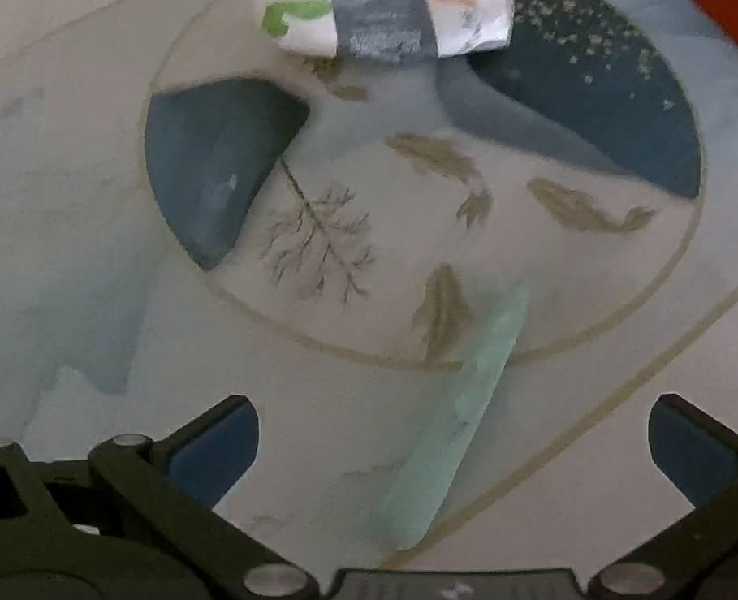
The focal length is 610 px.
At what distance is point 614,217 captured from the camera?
0.220 meters

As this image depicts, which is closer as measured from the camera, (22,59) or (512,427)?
(512,427)

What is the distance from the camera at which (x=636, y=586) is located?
5.7 cm

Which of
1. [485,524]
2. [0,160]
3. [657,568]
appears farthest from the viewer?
[0,160]

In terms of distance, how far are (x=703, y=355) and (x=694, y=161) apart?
3.90 inches

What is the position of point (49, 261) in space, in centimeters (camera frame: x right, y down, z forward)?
(-12.7, -1.3, 21.8)

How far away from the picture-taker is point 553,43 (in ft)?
0.923

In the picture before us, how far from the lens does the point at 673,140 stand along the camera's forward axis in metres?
0.246

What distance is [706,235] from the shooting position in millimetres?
218

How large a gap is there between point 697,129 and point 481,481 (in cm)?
19.5

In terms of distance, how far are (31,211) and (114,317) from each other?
0.249 feet

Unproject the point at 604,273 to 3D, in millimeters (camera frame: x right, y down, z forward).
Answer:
(83, -9, 207)

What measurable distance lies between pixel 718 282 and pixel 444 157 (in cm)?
11.9

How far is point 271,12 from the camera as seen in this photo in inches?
8.71

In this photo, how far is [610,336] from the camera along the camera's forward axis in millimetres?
197

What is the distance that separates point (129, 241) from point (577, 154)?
184 millimetres

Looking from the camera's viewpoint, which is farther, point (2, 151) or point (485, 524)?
point (2, 151)

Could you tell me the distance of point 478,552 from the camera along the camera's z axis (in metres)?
0.173

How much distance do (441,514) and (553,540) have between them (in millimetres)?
36

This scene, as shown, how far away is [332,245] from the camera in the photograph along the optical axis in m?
0.218

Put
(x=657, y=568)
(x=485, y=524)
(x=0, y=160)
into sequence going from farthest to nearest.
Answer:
(x=0, y=160)
(x=485, y=524)
(x=657, y=568)

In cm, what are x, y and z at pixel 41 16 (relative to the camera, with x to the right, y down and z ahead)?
(-21.1, -16.8, 31.1)

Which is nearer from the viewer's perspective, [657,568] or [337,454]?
[657,568]
